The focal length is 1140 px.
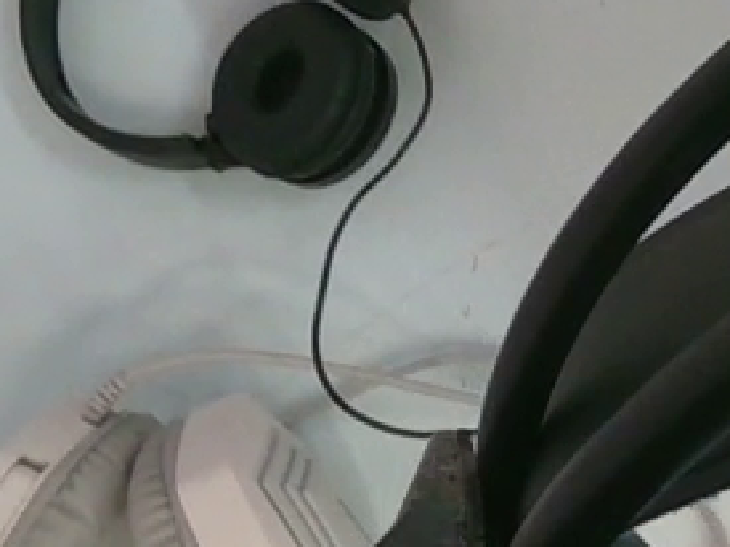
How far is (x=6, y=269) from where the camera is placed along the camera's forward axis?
504mm

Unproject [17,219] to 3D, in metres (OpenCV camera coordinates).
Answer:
(-0.143, -0.022, 0.506)

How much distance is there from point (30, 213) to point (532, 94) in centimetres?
21.6

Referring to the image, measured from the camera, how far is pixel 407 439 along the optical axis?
17.45 inches

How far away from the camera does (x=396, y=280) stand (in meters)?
0.46

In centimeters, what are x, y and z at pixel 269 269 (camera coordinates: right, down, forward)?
(-3.6, -0.1, 47.1)

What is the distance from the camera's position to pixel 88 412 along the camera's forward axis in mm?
409

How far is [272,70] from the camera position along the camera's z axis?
0.45 metres

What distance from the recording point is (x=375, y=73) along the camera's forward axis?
0.44 m

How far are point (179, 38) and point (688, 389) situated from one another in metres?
0.44

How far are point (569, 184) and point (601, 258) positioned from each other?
34.9 cm

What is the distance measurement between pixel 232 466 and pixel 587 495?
284 millimetres

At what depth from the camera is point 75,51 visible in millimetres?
513

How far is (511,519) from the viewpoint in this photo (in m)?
0.11

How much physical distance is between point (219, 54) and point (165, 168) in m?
0.05

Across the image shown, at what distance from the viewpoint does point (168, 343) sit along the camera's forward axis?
0.48 meters

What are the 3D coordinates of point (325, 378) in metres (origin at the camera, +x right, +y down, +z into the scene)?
(-0.014, 0.041, 0.454)

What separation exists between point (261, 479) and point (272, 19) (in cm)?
18.2
